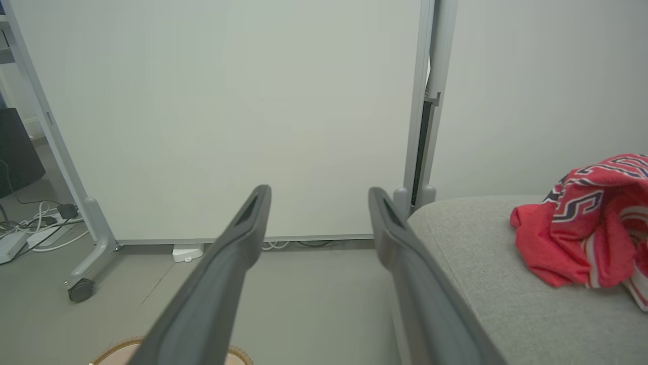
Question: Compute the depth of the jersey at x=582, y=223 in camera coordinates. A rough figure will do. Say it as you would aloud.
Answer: twenty-four centimetres

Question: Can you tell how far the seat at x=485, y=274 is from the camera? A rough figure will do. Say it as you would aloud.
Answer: twenty-eight centimetres

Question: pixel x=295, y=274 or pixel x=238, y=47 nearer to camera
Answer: pixel x=238, y=47

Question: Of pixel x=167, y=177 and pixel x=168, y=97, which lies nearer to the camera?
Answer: pixel x=168, y=97

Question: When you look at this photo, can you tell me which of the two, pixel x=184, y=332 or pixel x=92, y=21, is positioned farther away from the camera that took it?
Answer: pixel x=92, y=21

